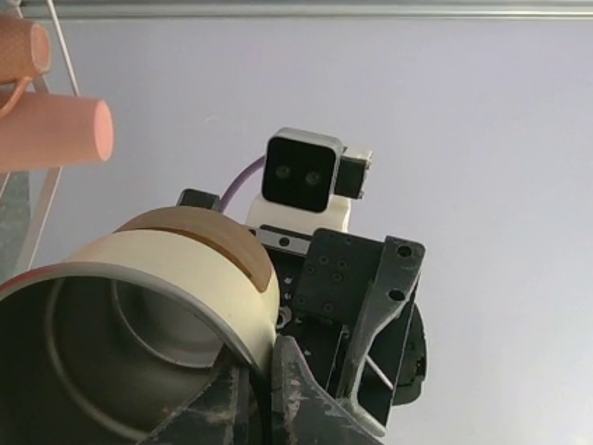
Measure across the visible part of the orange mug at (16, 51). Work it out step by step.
Real size ≈ 7.8 cm
Edges: (11, 109), (20, 18)
Size in the image = √((20 − 11)² + (109 − 18)²) = 91 px
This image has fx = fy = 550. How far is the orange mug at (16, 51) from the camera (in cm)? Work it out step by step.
Depth = focal length × real size / size in the image = 550 × 7.8 / 91 = 47.1 cm
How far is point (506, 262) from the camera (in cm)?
83.6
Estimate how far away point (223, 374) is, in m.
0.11
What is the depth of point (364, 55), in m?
0.80
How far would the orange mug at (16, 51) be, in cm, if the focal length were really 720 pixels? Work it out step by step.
Depth = focal length × real size / size in the image = 720 × 7.8 / 91 = 61.7 cm
